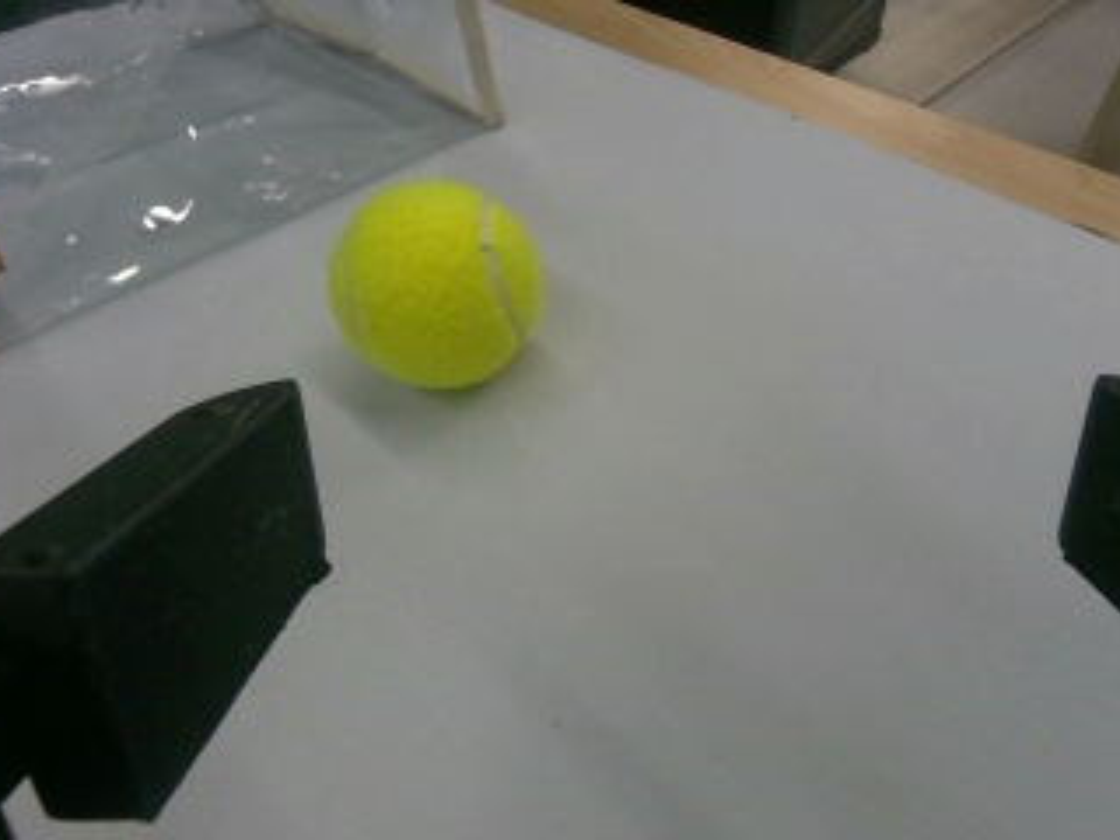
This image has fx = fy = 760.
Query: How far away does the tennis ball sit from the point where this was shot?
Result: 8.6 inches
Query: What width must the gripper clear to close on the tennis ball?
Result: 2.5 inches
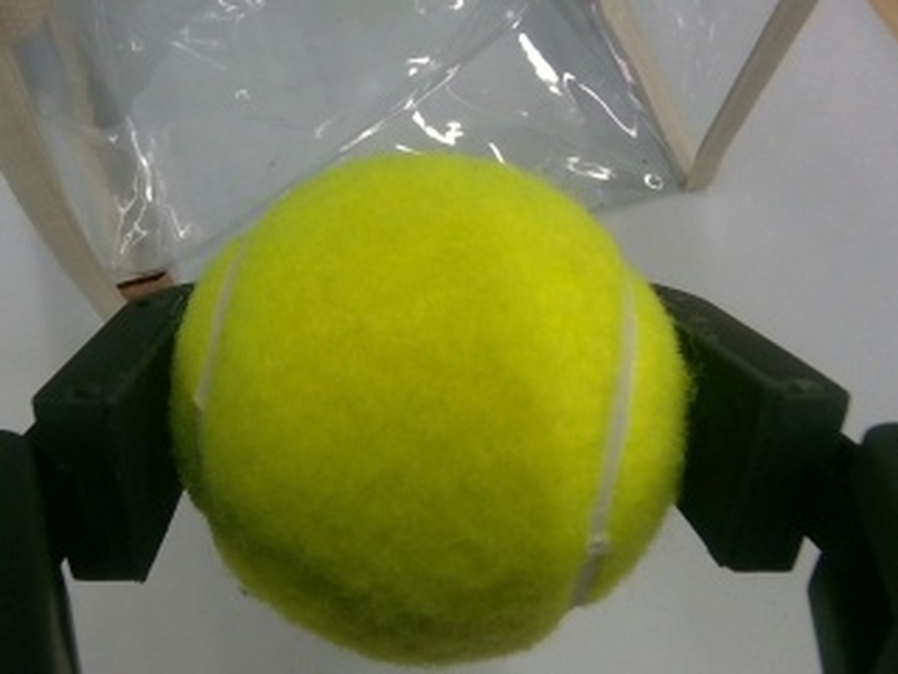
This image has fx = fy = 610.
Query: How far away does the tennis ball sit from the point where this was shot?
Result: 2.6 inches
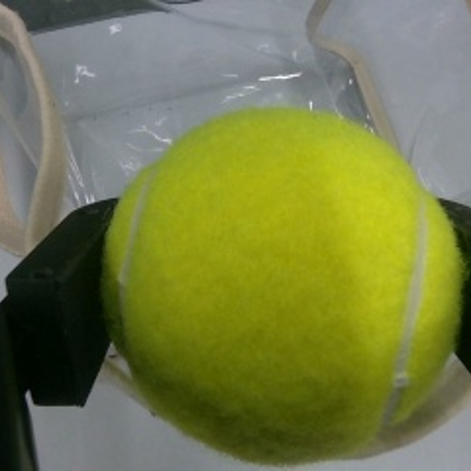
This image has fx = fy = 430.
Query: How far away does the tennis ball sit from the point where this was shot?
Result: 2.6 inches
